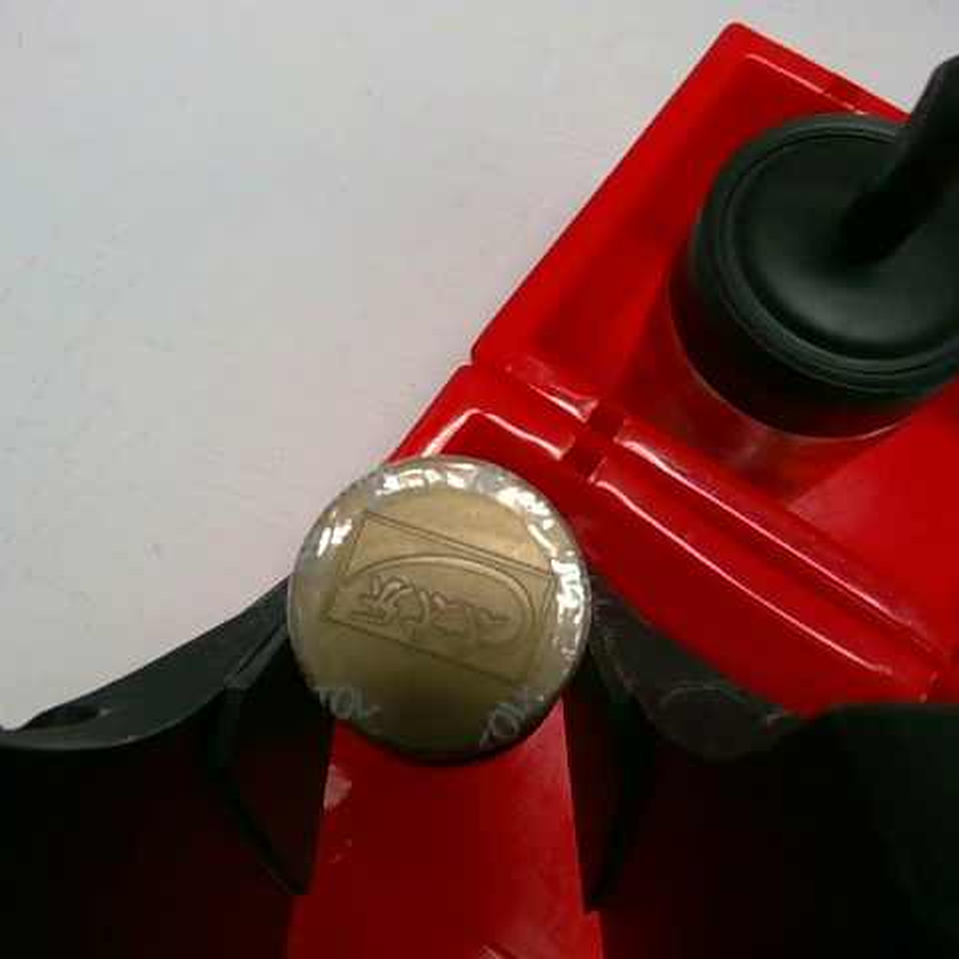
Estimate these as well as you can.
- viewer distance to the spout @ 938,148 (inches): 4.6
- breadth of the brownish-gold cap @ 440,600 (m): 0.036
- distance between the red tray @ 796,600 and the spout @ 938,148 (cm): 8.7
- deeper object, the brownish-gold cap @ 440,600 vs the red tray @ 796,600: red tray
